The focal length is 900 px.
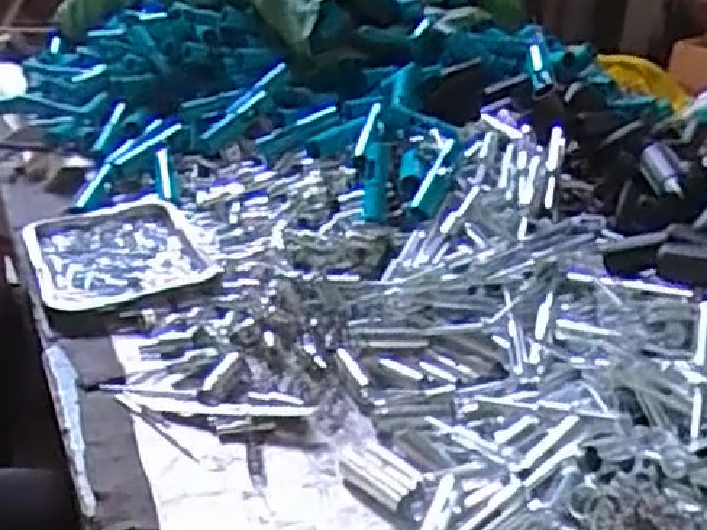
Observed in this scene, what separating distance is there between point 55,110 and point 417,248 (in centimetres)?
73.5

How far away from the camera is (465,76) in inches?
49.84

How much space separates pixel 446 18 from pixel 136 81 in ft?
1.627

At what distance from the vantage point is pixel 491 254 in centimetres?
96.5

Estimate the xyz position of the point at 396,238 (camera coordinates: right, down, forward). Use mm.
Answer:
(51, -32, 1061)

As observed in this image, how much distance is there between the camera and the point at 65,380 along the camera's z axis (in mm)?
832

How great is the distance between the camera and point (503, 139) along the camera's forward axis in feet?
3.704

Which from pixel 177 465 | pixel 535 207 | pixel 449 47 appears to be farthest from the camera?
pixel 449 47

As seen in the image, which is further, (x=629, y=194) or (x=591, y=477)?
(x=629, y=194)

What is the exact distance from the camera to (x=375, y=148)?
1.144m

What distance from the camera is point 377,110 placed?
1.233 m

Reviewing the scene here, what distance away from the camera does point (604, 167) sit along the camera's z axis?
3.285 feet

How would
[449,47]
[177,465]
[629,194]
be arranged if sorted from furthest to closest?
[449,47] → [629,194] → [177,465]

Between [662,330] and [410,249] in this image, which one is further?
[410,249]

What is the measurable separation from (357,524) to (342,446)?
0.102 meters

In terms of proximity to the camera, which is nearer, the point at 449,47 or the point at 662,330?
the point at 662,330

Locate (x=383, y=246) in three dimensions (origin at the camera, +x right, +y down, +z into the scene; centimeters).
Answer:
(3.5, -2.2, 106.3)

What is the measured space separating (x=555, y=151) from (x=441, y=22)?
41.5 cm

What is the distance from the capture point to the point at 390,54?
1.371m

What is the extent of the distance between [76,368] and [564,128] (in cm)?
61.1

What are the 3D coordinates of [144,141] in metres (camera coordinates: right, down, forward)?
(-0.309, -0.183, 1.325)

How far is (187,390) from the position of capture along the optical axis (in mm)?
826

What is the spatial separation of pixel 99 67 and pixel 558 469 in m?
1.093
